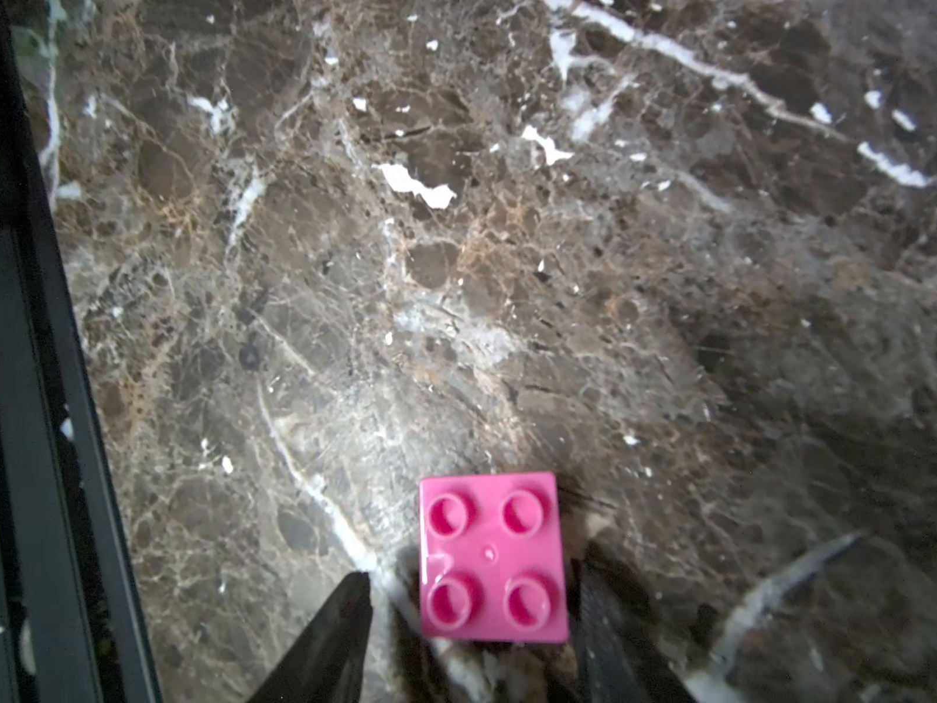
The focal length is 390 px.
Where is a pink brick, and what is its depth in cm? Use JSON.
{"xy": [493, 579], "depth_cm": 8.3}
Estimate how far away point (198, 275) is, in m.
0.147
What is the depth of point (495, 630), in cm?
8.0
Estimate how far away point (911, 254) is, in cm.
9.9
